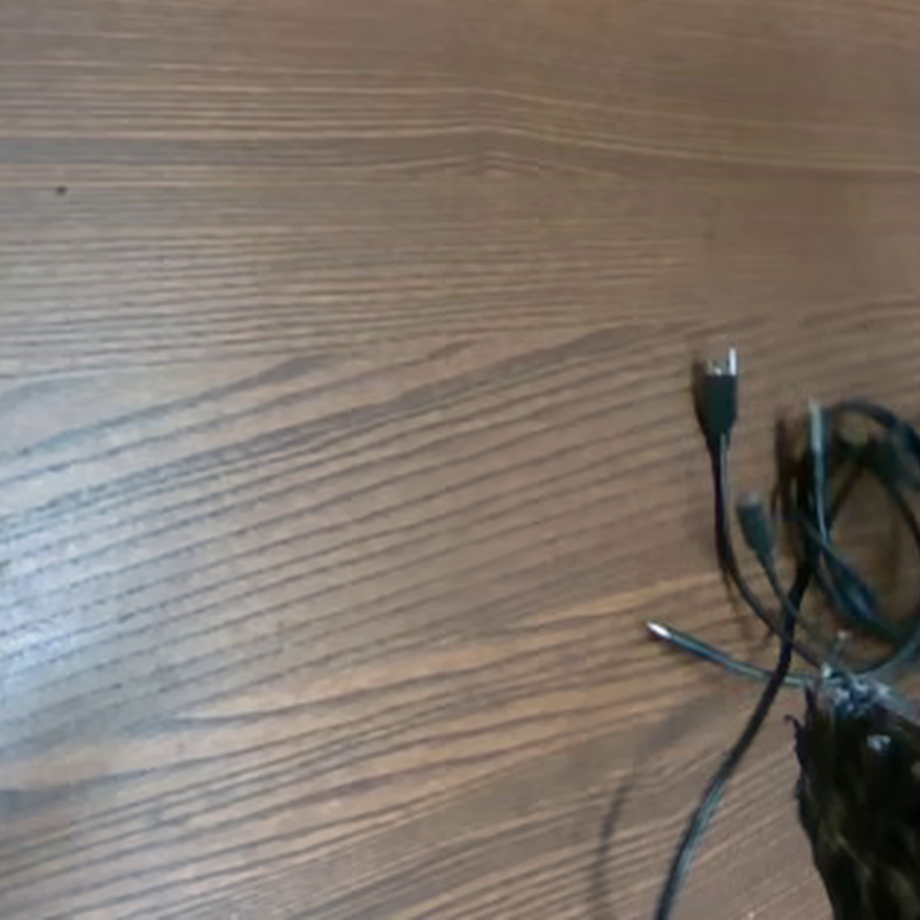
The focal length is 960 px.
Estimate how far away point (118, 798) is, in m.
0.303
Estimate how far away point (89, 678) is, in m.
0.309
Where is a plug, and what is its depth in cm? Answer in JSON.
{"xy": [719, 376], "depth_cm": 47.4}
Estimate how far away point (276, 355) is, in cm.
37.1
